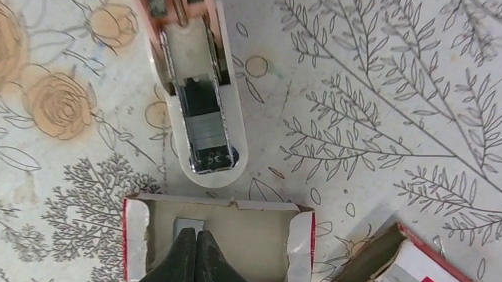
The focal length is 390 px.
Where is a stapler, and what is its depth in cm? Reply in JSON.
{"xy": [182, 21], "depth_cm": 12.7}
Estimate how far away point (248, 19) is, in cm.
14.6
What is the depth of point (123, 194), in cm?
16.8
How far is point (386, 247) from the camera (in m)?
0.151
